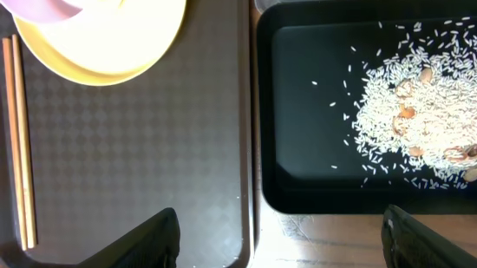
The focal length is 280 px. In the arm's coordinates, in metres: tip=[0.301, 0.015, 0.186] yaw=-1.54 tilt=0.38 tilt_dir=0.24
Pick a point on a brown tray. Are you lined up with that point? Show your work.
Brown tray: pixel (141, 141)
Going straight down, the gripper lands at: (292, 152)
Gap right in the picture ≈ -0.164 m
Gap up in the picture ≈ 0.009 m
Picture right, in the arm's axes = (cos(yaw), sin(yaw)) = (cos(-1.54), sin(-1.54)) = (0.031, -1.000)
Picture up, in the arm's axes = (-sin(yaw), cos(yaw)) = (1.000, 0.031)
Move = gap right · picture right + gap up · picture up = -0.164 · (0.031, -1.000) + 0.009 · (1.000, 0.031) = (0.004, 0.164) m
Target = tip + move = (0.301, 0.015) + (0.004, 0.164) = (0.305, 0.179) m
Length of the move = √(0.004² + 0.164²) = 0.164 m
Lined up (within 0.02 m)? 0.164 ≥ 0.02, so no
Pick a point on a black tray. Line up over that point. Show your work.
Black tray: pixel (309, 30)
Going straight down, the gripper lands at: (292, 152)
Gap right in the picture ≈ 0.016 m
Gap up in the picture ≈ 0.122 m
Picture right, in the arm's axes = (cos(yaw), sin(yaw)) = (cos(-1.54), sin(-1.54)) = (0.031, -1.000)
Picture up, in the arm's axes = (-sin(yaw), cos(yaw)) = (1.000, 0.031)
Move = gap right · picture right + gap up · picture up = 0.016 · (0.031, -1.000) + 0.122 · (1.000, 0.031) = (0.122, -0.012) m
Target = tip + move = (0.301, 0.015) + (0.122, -0.012) = (0.423, 0.003) m
Length of the move = √(0.122² + (-0.012)²) = 0.123 m
Lined up to begin with (within 0.02 m)? 0.123 ≥ 0.02, so no
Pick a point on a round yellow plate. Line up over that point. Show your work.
Round yellow plate: pixel (99, 51)
Going straight down, the gripper lands at: (292, 152)
Gap right in the picture ≈ -0.205 m
Gap up in the picture ≈ 0.105 m
Picture right, in the arm's axes = (cos(yaw), sin(yaw)) = (cos(-1.54), sin(-1.54)) = (0.031, -1.000)
Picture up, in the arm's axes = (-sin(yaw), cos(yaw)) = (1.000, 0.031)
Move = gap right · picture right + gap up · picture up = -0.205 · (0.031, -1.000) + 0.105 · (1.000, 0.031) = (0.099, 0.208) m
Target = tip + move = (0.301, 0.015) + (0.099, 0.208) = (0.400, 0.223) m
Length of the move = √(0.099² + 0.208²) = 0.230 m
Lined up to begin with (within 0.02 m)? 0.230 ≥ 0.02, so no
